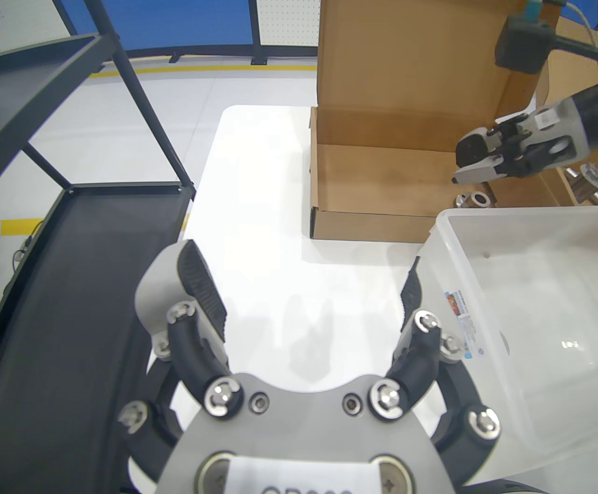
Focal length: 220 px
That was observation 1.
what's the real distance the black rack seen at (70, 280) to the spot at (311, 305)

about 59 centimetres

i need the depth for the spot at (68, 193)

about 62 centimetres

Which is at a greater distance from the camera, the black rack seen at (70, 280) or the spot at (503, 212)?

the black rack seen at (70, 280)

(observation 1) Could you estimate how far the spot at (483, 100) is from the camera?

about 33 centimetres

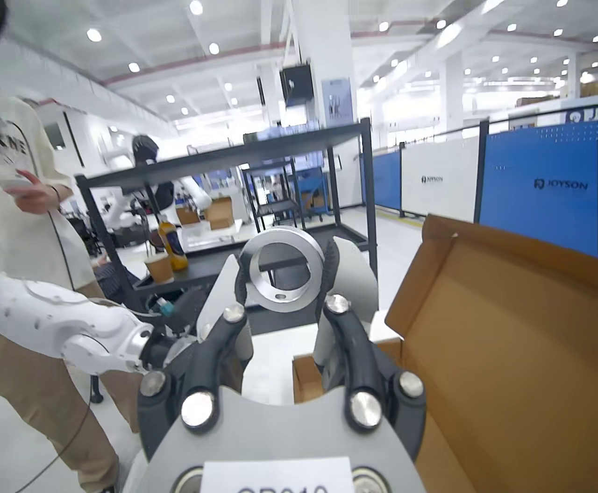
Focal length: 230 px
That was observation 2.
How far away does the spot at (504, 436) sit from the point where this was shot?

about 21 centimetres

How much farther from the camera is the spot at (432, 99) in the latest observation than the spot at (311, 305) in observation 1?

384 centimetres

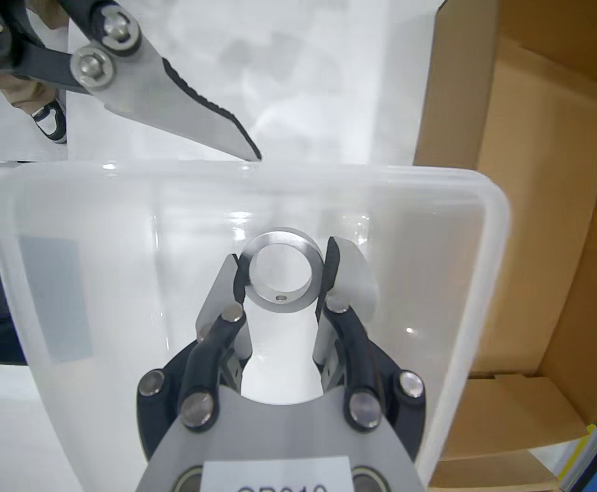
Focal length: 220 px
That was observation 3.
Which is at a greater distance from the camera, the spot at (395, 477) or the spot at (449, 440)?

the spot at (449, 440)

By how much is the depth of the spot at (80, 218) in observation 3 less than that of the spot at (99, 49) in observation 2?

293 centimetres

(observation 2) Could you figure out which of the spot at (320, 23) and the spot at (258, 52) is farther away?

the spot at (258, 52)

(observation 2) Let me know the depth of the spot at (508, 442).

about 20 centimetres

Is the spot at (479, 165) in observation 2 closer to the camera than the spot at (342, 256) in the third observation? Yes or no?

no

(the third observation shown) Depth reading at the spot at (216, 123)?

about 7 centimetres

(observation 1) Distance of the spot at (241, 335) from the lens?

about 25 centimetres

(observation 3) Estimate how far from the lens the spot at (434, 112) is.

about 14 centimetres

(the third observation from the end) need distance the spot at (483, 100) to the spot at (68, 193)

about 101 centimetres

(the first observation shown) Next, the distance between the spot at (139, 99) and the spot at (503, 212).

about 59 centimetres

